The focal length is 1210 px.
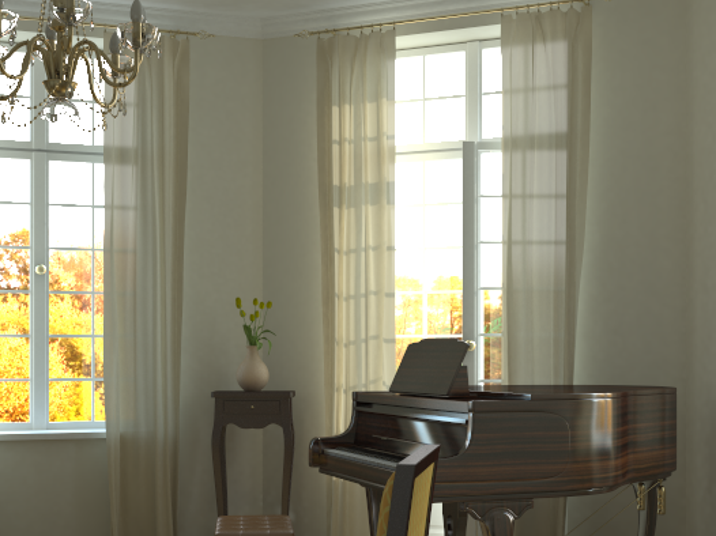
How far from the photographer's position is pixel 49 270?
8002 mm

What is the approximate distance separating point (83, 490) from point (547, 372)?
3.04 metres

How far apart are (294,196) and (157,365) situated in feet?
4.79

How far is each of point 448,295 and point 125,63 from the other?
3.99m

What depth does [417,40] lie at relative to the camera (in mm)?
7965

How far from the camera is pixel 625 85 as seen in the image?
7.24 meters

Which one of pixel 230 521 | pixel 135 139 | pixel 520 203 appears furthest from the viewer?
pixel 135 139

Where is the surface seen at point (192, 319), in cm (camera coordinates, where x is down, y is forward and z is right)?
(34, 799, -110)

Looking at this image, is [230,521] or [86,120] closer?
[230,521]

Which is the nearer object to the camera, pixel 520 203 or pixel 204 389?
pixel 520 203

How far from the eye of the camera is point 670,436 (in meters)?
6.13

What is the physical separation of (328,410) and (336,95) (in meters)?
2.02

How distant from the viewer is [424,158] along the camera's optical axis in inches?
318

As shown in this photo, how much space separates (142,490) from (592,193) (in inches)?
133

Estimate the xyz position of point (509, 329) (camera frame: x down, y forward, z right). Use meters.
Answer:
(0.37, 7.15, 0.90)

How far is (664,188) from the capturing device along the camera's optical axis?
710cm

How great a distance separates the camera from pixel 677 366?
6.99 metres

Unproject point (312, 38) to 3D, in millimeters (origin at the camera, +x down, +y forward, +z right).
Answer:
(-1515, 8136, -303)

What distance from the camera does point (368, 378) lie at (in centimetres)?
764

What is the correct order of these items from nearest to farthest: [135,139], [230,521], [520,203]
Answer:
[230,521] < [520,203] < [135,139]

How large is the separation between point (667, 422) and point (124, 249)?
3.57m

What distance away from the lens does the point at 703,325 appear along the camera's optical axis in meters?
6.84
